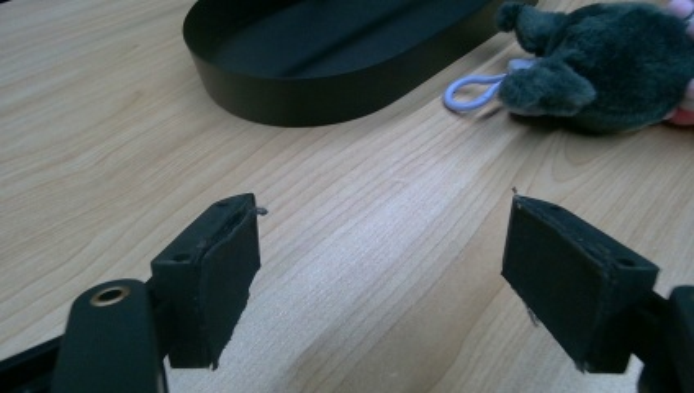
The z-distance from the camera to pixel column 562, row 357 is 0.118 m.
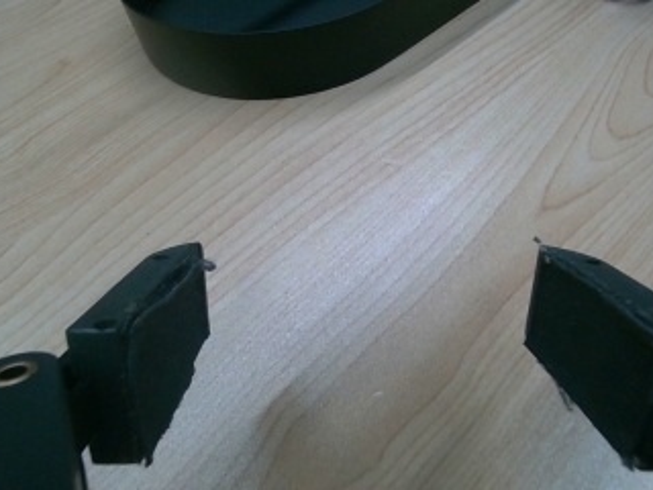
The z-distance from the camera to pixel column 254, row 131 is 0.183 m.
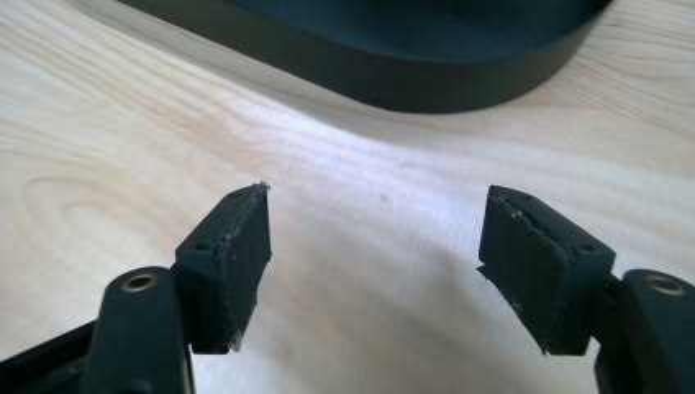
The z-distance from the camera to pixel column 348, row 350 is 0.113 m.
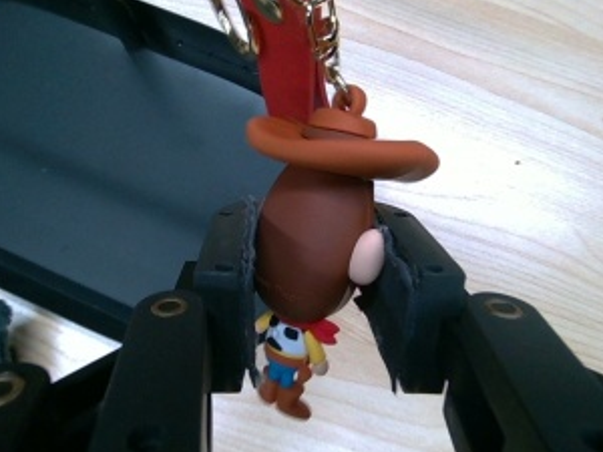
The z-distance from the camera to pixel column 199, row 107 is 0.233 m.
